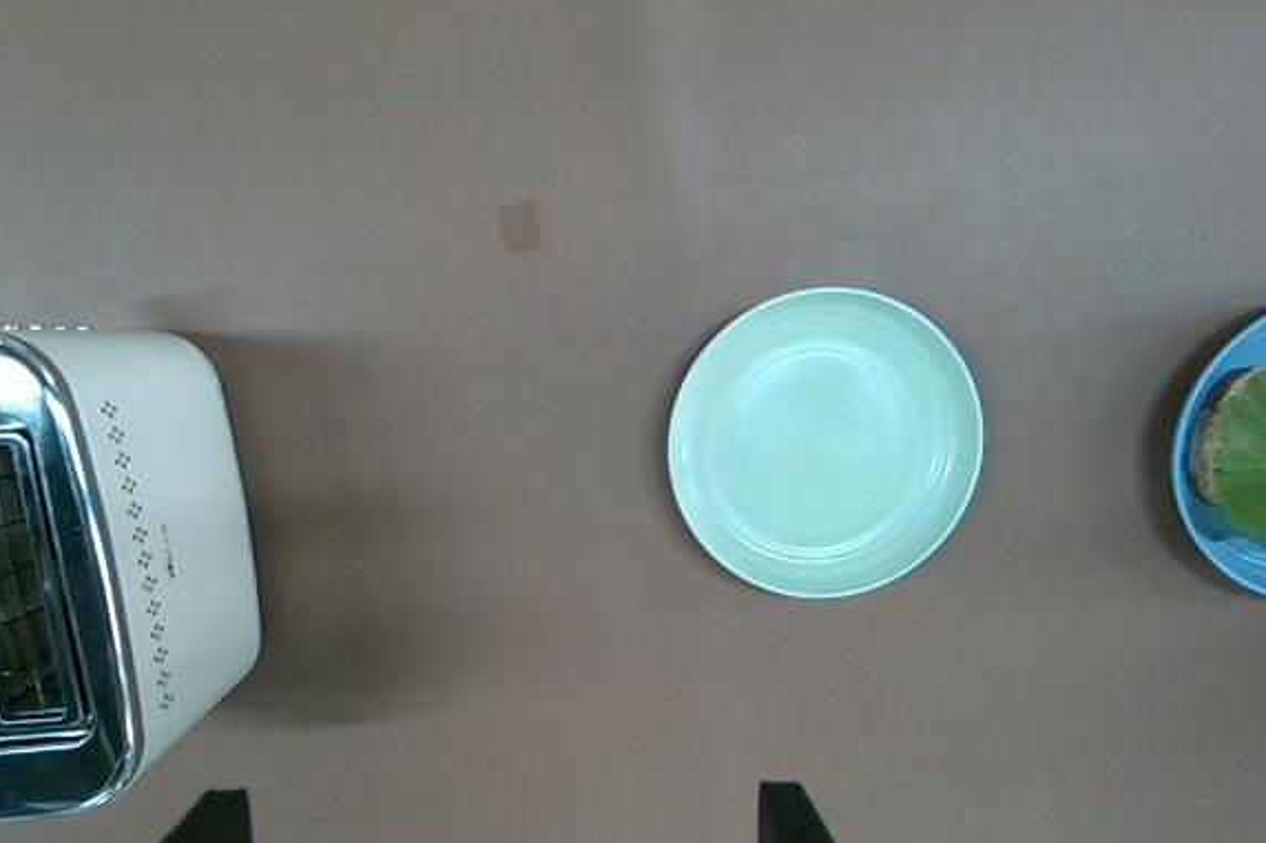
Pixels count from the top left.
Is the breadth of the mint-green plate smaller than 45 cm? Yes or no? Yes
The toaster — depth? [centimeters] Tell me briefly. 47.2 cm.
Estimate how far the mint-green plate at (x=826, y=445) lies from the toaster at (x=171, y=538) in the physical scene. [centimeters] Tell me briefly. Close to 40.1 cm.
